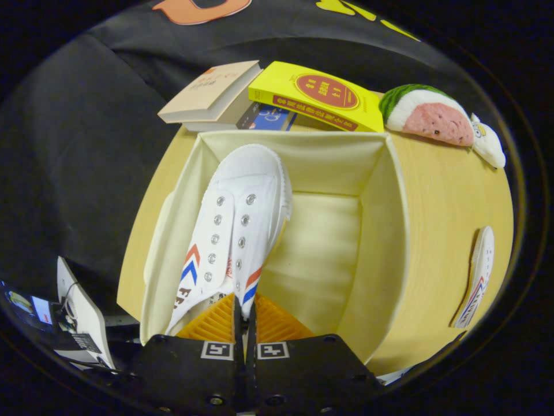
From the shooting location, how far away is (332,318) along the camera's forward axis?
20.7 centimetres

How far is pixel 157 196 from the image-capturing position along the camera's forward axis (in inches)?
15.25

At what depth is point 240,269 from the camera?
117mm

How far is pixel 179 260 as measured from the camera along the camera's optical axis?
0.504ft

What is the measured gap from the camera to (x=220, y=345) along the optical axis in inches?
2.24

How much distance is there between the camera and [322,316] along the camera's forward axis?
0.694 ft

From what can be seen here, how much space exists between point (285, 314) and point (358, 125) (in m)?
0.34

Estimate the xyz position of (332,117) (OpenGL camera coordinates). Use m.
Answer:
(0.108, 0.188, -0.292)

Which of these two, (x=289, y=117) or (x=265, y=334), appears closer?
(x=265, y=334)

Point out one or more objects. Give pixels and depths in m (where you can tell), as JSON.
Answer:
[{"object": "yellow book", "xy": [316, 95], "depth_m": 0.283}, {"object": "desk", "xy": [446, 190]}, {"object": "beige book", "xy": [209, 92], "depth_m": 0.292}, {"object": "watermelon-slice plush toy", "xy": [426, 115]}, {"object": "open storage box", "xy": [394, 231], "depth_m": 0.125}, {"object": "white canvas shoe", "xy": [238, 214]}]

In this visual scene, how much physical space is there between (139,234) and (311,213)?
0.39 m

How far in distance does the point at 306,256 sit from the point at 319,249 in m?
0.02

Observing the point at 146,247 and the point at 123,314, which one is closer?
the point at 146,247

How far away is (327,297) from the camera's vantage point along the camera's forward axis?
0.22 meters

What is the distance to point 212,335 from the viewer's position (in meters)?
0.07

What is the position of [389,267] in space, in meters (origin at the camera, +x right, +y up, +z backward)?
(0.092, -0.052, -0.120)

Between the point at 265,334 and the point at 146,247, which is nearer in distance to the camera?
the point at 265,334

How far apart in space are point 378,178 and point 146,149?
0.80m
